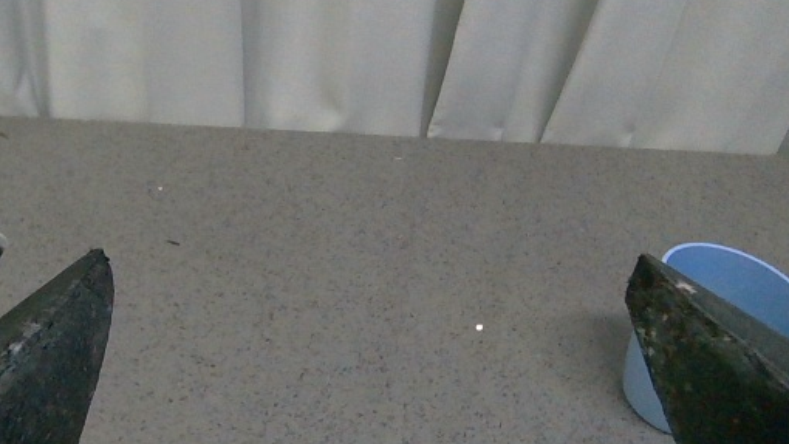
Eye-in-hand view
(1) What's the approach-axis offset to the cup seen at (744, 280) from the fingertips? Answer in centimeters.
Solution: 20.8 centimeters
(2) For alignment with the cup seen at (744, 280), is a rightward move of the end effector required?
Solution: yes
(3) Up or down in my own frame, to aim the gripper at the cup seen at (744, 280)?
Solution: down
